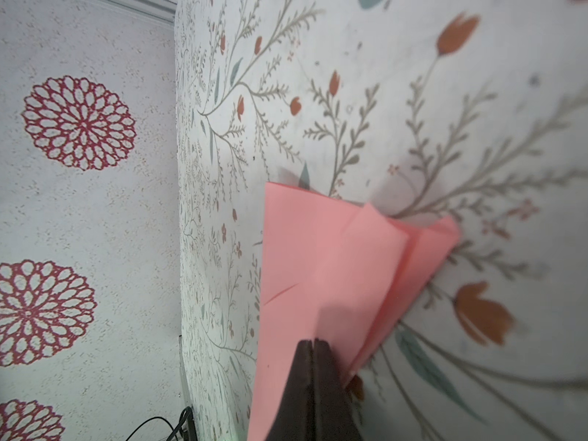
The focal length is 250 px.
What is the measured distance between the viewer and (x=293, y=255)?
111 millimetres

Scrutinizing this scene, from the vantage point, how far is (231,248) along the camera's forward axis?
0.211 m

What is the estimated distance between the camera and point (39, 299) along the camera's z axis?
0.558m

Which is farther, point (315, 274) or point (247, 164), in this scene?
point (247, 164)

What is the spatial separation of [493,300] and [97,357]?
0.812m

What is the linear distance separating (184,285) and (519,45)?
22.70 inches

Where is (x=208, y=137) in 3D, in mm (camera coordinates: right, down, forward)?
(-92, -85, 276)

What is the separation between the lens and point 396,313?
0.065 meters

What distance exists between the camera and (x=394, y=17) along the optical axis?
0.203 ft

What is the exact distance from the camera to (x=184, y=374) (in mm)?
598

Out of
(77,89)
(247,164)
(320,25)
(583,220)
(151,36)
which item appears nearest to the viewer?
(583,220)

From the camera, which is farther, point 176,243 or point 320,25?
point 176,243

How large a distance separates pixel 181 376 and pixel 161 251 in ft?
1.002

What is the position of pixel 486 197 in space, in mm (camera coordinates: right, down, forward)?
(38, -4, 46)

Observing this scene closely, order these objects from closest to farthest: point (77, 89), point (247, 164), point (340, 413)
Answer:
point (340, 413), point (247, 164), point (77, 89)

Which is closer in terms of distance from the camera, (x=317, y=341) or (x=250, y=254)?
(x=317, y=341)

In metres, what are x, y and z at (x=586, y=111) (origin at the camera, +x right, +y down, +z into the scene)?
(0.045, -0.016, 0.033)

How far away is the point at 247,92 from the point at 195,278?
314 mm

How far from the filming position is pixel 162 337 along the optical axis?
0.686 metres

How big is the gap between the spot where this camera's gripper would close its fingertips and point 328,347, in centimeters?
1.2

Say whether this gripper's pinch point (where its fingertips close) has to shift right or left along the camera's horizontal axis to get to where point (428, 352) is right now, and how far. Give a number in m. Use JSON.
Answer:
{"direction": "right", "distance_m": 0.026}

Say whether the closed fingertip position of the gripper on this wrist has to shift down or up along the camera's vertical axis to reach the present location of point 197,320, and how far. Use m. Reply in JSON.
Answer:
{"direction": "down", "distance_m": 0.096}

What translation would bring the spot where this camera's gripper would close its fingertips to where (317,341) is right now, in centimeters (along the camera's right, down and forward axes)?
(0.1, -0.6, -0.3)

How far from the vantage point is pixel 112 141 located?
56.3 cm

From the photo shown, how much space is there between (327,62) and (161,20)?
65.7cm

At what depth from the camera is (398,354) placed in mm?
67

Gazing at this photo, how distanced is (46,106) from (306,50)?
641 mm
